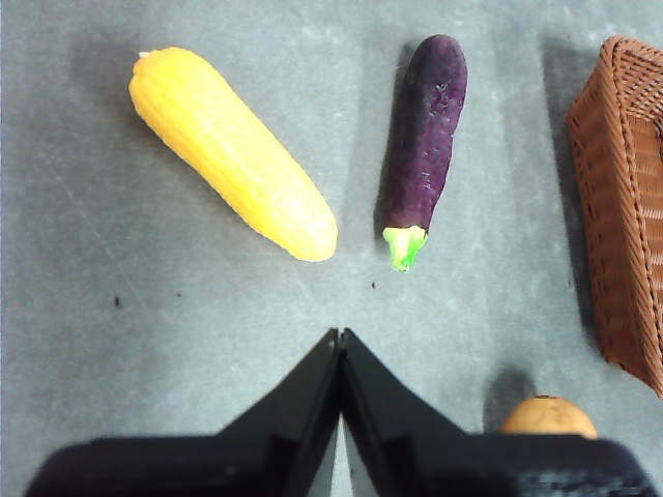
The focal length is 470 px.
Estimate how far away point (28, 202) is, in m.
0.218
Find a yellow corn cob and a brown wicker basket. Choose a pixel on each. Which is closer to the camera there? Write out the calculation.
Yellow corn cob: at (184, 100), depth ~ 22.3 cm
Brown wicker basket: at (615, 114), depth ~ 35.8 cm
Comparison: 22.3 < 35.8
Closer to the camera: yellow corn cob
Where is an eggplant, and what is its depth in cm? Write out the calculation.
Pixel: (431, 95)
Edge pixels: (392, 146), (449, 159)
Size in pixels = sqrt((449 - 392)**2 + (159 - 146)**2) = 58 px
Physical size ~ 3.9 cm
Distance from the camera = focal length * physical size / size in pixels = 470 * 3.9 / 58 = 31.6 cm
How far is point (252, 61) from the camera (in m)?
0.289
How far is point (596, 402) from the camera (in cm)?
37.8
